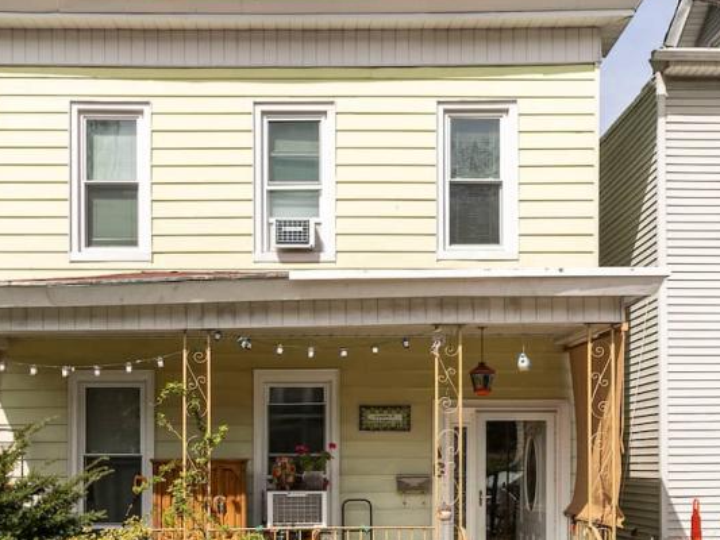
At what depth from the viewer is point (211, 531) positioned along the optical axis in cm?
841

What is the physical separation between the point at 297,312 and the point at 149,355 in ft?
7.88

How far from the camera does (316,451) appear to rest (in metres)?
10.2

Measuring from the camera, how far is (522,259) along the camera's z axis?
9553mm

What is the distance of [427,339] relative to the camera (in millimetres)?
10201

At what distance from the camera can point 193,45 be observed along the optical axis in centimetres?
959

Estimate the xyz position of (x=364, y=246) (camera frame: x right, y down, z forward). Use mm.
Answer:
(41, -258, 9538)

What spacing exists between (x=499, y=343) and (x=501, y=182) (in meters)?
1.96

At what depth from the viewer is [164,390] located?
30.5ft

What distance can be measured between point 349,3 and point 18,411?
5924 mm

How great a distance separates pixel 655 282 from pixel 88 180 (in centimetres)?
605

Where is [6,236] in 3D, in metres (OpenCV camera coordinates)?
(-3.83, -0.36, 9.34)

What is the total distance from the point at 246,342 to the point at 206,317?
627 mm

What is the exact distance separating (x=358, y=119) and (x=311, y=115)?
1.75 feet

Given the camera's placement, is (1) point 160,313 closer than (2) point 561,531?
Yes

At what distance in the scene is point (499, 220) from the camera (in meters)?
9.72

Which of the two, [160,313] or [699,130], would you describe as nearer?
[160,313]

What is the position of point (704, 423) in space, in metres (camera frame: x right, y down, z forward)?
(4.00, 1.78, 10.31)

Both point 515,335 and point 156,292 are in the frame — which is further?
point 515,335

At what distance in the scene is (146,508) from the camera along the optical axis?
9881 millimetres

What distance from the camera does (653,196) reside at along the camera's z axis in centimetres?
1061
